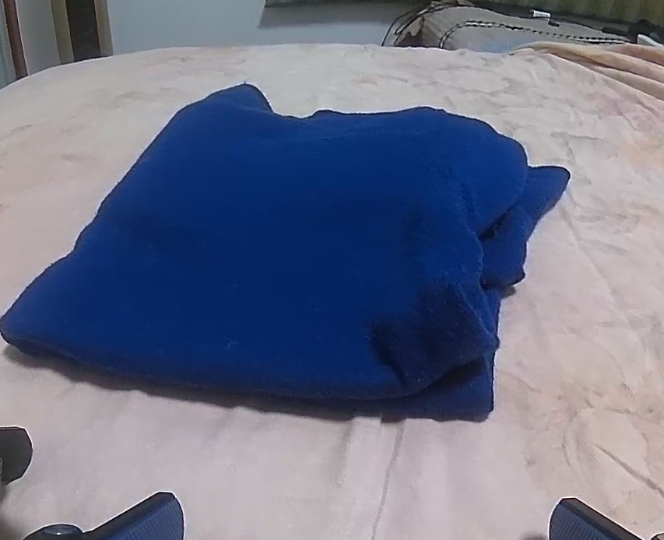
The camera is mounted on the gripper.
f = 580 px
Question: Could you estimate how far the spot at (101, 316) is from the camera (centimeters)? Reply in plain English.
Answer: About 21.6 cm.

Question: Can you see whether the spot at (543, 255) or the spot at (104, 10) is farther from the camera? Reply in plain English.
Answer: The spot at (104, 10) is more distant.

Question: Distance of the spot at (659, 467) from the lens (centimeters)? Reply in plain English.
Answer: I'd estimate 16.0 cm.

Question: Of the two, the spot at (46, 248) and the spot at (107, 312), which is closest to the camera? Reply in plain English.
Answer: Pretty sure it's the spot at (107, 312).

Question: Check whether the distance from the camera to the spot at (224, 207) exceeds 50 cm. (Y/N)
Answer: N

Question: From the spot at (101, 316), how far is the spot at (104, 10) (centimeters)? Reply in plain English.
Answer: Looks like 125.4 cm.

